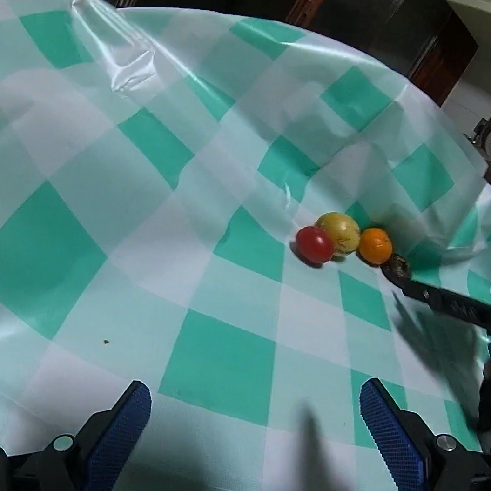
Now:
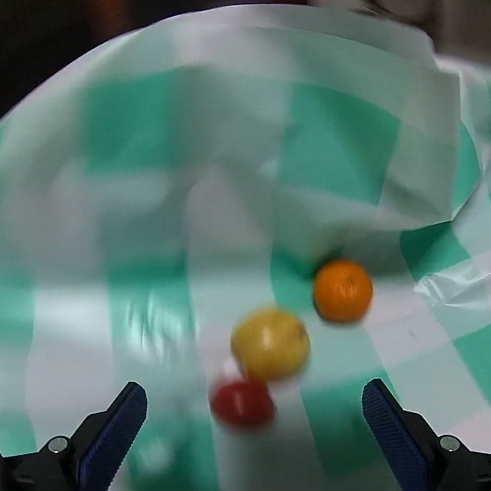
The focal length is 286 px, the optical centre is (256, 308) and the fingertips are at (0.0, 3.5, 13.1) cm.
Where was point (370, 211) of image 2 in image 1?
[417, 213]
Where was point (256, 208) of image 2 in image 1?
[369, 175]
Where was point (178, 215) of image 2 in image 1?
[338, 149]
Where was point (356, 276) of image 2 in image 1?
[387, 241]
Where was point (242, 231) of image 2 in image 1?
[351, 180]
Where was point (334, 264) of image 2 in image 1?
[380, 229]
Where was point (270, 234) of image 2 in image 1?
[360, 193]
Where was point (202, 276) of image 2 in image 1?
[315, 184]
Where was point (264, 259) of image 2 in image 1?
[348, 203]
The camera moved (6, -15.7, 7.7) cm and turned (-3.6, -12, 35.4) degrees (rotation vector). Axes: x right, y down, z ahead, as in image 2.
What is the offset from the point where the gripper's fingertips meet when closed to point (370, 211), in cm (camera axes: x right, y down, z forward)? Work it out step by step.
In image 1: (417, 213)
Lens distortion: too large to triangulate
Depth ~ 14.1 cm
Right of the camera ~ 6.2 cm
Down from the camera ~ -5.2 cm
From the fingertips = (right, down, depth) - fingertips = (6.2, -5.2, 14.1) - (0.0, 3.5, 13.1) = (6.2, -8.7, 1.0) cm
Between the fingers? no
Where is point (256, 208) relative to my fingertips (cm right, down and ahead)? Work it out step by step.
In image 1: (369, 175)
Lens distortion: too large to triangulate
Depth ~ 15.2 cm
Right of the camera ~ 0.0 cm
Down from the camera ~ -5.5 cm
From the fingertips = (right, down, depth) - fingertips = (0.0, -5.5, 15.2) - (0.0, 3.5, 13.1) = (0.0, -9.0, 2.1) cm
Between the fingers? no
